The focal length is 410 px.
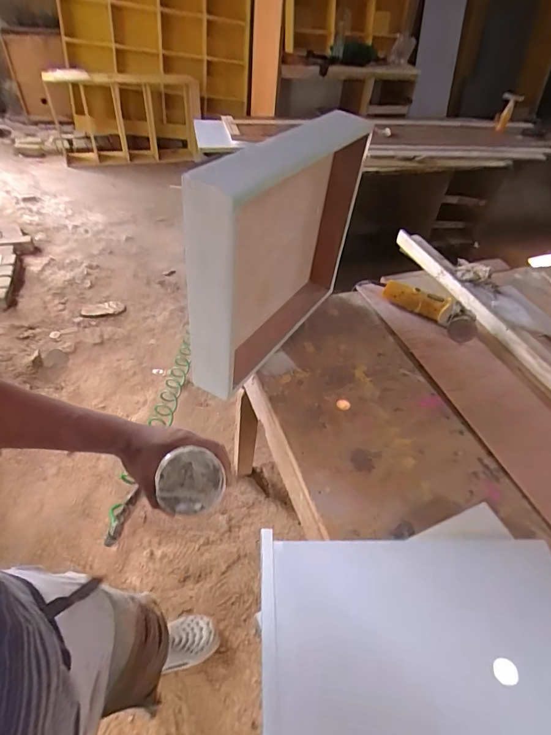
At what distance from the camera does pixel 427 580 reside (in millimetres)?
653

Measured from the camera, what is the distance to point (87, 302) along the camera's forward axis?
2244mm

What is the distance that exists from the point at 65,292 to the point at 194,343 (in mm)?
1683

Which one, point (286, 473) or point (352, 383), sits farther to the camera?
point (352, 383)

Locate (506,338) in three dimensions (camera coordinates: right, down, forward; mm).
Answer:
(636, -80, 1116)

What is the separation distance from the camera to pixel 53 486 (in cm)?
148.9

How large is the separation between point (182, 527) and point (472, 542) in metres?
1.060

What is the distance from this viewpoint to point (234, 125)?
80.68 inches

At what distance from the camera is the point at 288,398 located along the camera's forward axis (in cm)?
92.4

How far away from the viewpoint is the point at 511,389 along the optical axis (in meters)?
1.008

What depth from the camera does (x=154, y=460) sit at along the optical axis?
510 mm

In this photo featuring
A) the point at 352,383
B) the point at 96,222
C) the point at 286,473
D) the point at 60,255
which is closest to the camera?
the point at 286,473

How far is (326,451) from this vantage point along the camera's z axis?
0.836 meters

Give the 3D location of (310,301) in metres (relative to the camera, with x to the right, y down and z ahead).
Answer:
(0.103, -0.195, 1.190)

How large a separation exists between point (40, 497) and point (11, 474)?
0.148 meters

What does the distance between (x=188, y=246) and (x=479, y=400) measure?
747 mm

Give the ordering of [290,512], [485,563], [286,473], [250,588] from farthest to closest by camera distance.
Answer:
1. [290,512]
2. [250,588]
3. [286,473]
4. [485,563]

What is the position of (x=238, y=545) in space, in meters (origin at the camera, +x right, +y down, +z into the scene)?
(-0.129, 0.618, 1.410)

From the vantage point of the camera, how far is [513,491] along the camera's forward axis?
2.710ft

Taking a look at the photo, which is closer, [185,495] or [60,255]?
[185,495]

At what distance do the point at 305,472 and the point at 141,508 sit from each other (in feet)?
2.987

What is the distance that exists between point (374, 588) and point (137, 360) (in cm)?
161.1

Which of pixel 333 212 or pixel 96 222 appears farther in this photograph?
pixel 96 222
